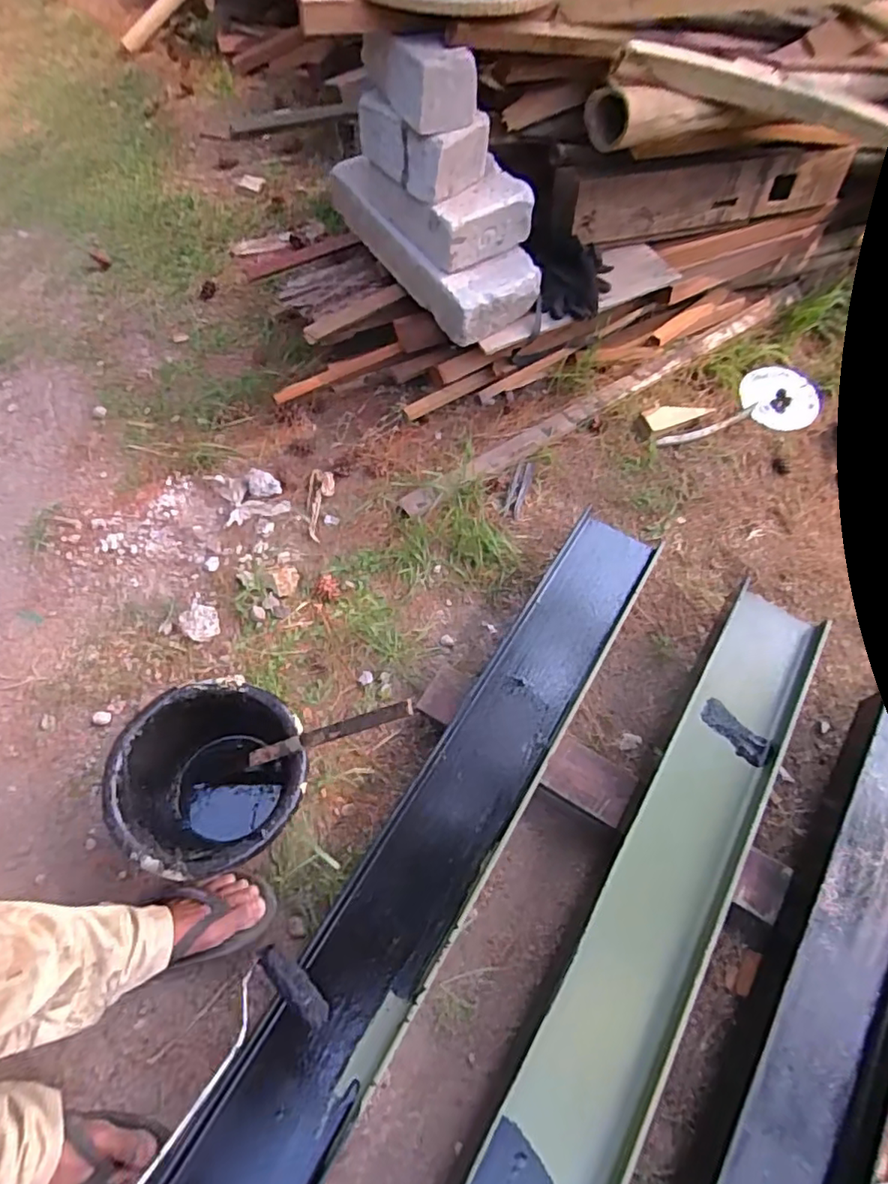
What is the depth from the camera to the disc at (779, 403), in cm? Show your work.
Edge pixels: (738, 399), (821, 399)
Physical span parallel to the image plane ≈ 20.1 cm
Span in the image = 821 - 738 = 83 px
Focal length ≈ 600 px
Depth = focal length × physical span / span in the image = 600 × 20.1 / 83 = 145.3 cm
